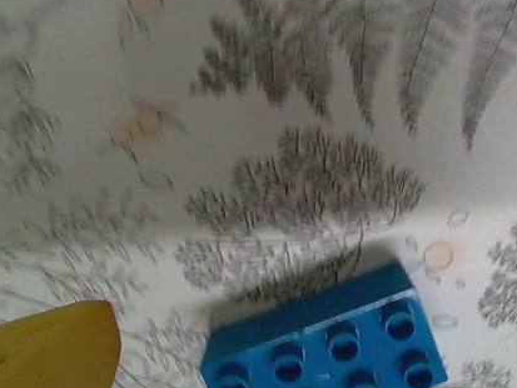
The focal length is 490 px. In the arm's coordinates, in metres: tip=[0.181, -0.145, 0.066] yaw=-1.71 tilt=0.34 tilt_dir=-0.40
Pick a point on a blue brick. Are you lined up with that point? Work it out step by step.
Blue brick: at (338, 353)
Spot straight below the gripper: (311, 234)
Gap right in the picture ≈ 0.006 m
Gap up in the picture ≈ -0.027 m
Picture right, in the arm's axes = (cos(yaw), sin(yaw)) = (cos(-1.71), sin(-1.71)) = (-0.139, -0.990)
Picture up, in the arm's axes = (-sin(yaw), cos(yaw)) = (0.990, -0.139)
Move = gap right × picture right + gap up × picture up = 0.006 × (-0.139, -0.990) + (-0.027) × (0.990, -0.139) = (-0.028, -0.002) m
Target = tip + move = (0.181, -0.145) + (-0.028, -0.002) = (0.153, -0.147) m
Length of the move = √((-0.028)² + (-0.002)²) = 0.028 m
Lined up (within 0.02 m)? 0.028 ≥ 0.02, so no
